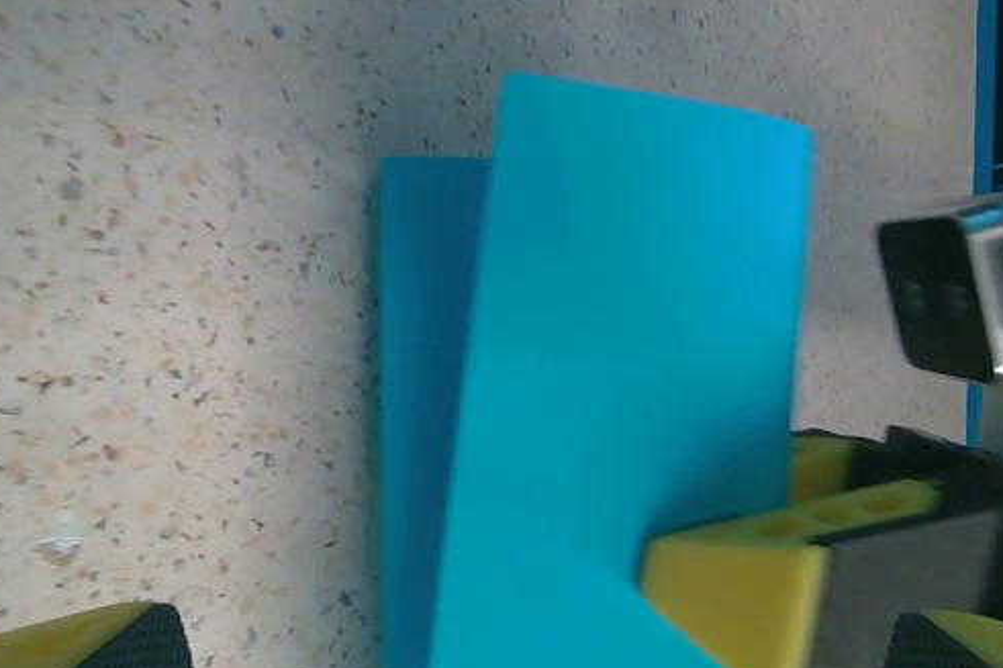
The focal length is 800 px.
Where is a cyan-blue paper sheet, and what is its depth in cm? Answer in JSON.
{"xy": [591, 291], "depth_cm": 17.0}
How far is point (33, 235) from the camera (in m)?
0.154
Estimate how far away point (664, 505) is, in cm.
17.6
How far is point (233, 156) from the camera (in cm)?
18.4
